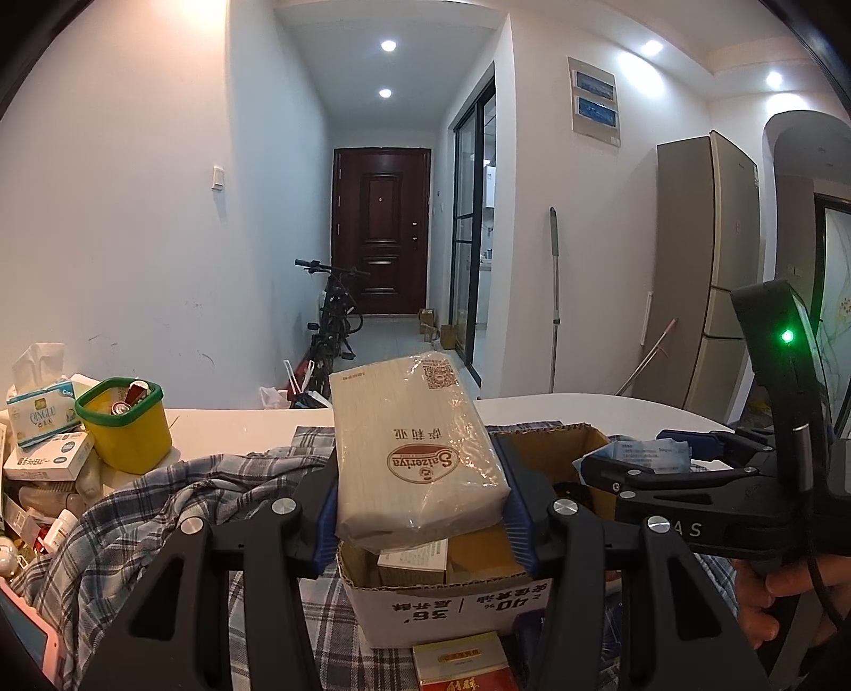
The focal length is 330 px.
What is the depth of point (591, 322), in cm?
157.2
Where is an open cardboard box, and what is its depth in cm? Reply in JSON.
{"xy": [452, 612], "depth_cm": 13.8}
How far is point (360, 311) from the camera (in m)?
4.06
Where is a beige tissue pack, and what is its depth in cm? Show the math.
Position in the image: (415, 447)
Endpoints: (338, 469), (487, 432)
Size in the image = sqrt((487 - 338)^2 + (469 - 432)^2) = 154 px
Real size ≈ 4.9 cm
Depth = focal length * real size / size in the image = 330 * 4.9 / 154 = 10.5 cm
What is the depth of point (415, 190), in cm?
362.7
